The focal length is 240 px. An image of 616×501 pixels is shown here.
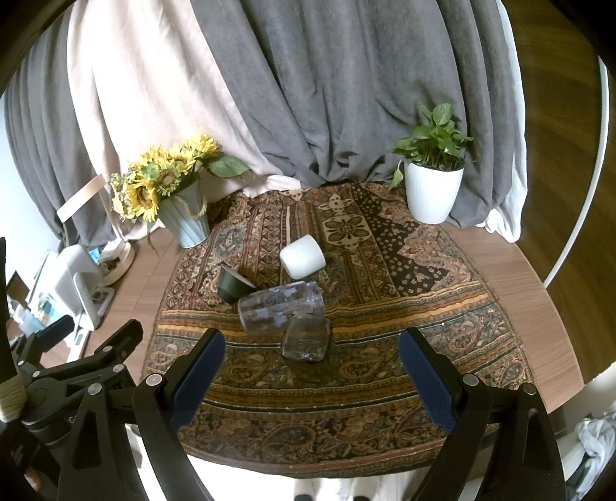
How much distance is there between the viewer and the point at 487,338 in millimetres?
293

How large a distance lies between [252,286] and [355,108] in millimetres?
413

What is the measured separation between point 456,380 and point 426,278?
1.217ft

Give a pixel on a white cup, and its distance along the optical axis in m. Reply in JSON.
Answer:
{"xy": [302, 261], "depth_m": 0.413}

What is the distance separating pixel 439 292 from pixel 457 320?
65 mm

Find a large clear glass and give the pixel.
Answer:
(280, 306)

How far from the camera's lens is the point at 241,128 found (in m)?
0.544

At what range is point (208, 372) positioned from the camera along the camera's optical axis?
0.302 feet

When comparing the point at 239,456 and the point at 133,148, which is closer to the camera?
the point at 239,456

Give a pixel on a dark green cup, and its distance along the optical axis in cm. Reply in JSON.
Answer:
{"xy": [232, 286], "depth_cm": 39.2}

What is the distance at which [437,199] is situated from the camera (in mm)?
456

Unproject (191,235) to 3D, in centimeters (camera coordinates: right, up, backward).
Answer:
(-30.7, 7.4, -55.2)

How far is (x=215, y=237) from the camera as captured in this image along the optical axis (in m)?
0.587

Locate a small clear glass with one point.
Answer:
(307, 339)

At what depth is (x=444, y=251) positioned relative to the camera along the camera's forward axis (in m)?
0.440

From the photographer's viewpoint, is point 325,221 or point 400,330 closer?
point 400,330

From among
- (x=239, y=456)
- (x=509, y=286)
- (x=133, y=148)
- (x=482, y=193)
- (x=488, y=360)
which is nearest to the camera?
(x=239, y=456)

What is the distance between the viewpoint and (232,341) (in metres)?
0.364

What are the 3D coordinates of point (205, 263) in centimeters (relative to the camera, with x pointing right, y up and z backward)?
(-24.9, 0.3, -51.9)

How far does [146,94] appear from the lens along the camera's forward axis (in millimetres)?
376

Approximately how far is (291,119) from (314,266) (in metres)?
0.340
